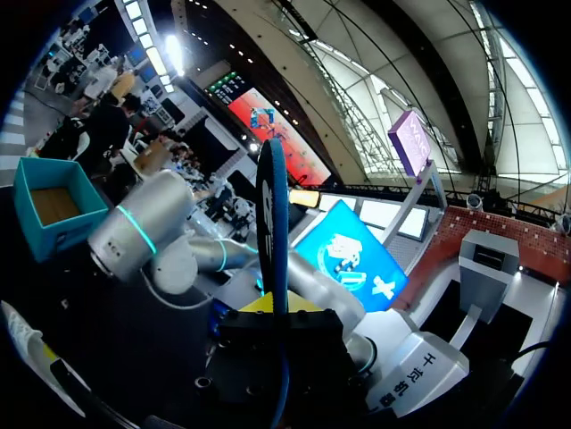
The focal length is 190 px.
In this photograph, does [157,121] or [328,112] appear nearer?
[157,121]

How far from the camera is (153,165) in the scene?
158.6 cm

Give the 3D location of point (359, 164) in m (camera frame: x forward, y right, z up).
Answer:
(6.471, 2.816, 2.027)

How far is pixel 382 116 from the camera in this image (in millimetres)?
4882

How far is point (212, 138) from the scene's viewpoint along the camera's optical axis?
6.077 meters

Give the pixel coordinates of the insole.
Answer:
(273, 214)

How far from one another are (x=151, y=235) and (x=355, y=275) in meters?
1.468

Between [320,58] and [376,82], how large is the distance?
2.109 metres

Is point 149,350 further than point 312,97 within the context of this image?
No

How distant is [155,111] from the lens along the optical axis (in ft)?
11.896

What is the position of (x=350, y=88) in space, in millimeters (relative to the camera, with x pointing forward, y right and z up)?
(4878, 2201, 4343)

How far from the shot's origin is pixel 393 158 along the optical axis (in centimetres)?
498.8

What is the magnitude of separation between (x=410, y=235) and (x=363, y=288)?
5.447ft

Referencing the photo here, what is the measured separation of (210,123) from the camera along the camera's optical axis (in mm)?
5972

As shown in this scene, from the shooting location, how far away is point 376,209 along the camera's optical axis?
11.207ft

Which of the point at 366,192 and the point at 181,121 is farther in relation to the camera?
the point at 181,121

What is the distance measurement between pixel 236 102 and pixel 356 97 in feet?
14.227

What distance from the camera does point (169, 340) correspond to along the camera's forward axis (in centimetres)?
47.3
